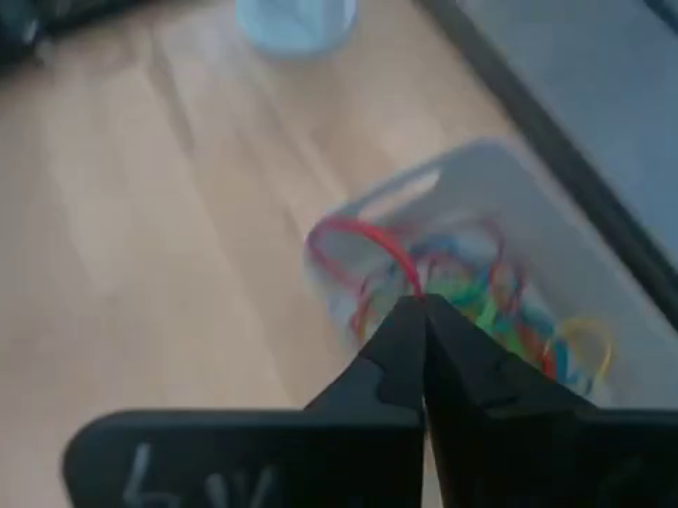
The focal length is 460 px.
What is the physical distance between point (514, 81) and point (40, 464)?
43.4cm

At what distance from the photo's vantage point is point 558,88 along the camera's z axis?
3.948ft

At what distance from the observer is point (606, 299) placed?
240 millimetres

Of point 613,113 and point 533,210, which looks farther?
point 613,113

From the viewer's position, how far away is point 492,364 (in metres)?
0.07

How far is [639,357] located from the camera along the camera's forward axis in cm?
23.5

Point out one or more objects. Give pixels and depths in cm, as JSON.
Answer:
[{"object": "bin", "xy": [540, 212], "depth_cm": 26.0}]

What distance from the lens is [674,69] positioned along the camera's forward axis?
1210mm

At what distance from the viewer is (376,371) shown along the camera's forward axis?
6.9 cm

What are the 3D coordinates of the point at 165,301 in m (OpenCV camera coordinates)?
(-0.118, 0.032, 0.323)

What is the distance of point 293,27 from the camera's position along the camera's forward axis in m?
0.39

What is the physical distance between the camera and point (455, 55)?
386 mm

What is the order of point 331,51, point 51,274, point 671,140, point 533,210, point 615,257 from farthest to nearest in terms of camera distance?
point 671,140 > point 331,51 > point 51,274 > point 615,257 > point 533,210

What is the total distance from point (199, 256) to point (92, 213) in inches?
3.61

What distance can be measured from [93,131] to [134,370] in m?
0.20

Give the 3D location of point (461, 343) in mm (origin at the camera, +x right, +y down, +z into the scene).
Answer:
(21, 16, 79)

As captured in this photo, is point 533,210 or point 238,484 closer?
point 238,484

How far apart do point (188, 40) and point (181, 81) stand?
0.05m
